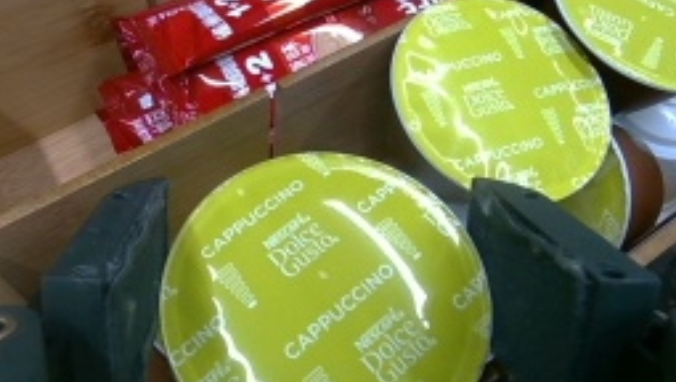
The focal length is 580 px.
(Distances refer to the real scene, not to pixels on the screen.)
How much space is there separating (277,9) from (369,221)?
92mm

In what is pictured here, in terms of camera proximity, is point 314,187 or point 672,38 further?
point 672,38

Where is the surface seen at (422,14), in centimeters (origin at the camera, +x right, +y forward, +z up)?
(1.9, 13.7, 4.1)

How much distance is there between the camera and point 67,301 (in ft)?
0.208

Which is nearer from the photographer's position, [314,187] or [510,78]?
[314,187]

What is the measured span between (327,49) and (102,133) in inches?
3.34

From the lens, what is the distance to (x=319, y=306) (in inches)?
3.09

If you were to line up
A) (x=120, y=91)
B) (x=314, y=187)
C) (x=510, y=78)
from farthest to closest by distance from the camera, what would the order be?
1. (x=120, y=91)
2. (x=510, y=78)
3. (x=314, y=187)

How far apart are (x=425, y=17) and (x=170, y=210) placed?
0.075 meters

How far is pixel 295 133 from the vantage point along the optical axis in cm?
14.2

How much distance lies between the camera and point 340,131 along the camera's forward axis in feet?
0.504

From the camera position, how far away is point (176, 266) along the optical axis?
0.265ft

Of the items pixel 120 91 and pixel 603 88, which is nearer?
pixel 603 88

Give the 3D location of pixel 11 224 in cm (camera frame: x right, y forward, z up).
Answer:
(-6.2, 10.3, -0.6)

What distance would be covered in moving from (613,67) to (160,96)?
11.4 centimetres

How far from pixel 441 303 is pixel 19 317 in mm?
53

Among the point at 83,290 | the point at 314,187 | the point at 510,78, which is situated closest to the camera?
the point at 83,290

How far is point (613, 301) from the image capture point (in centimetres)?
7.1

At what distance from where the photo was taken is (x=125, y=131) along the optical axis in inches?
6.28

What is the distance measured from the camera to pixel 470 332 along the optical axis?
80 millimetres

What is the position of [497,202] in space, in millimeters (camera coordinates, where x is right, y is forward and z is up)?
(23, 90, -2)

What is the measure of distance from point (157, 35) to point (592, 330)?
13.0 cm

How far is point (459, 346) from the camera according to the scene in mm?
79
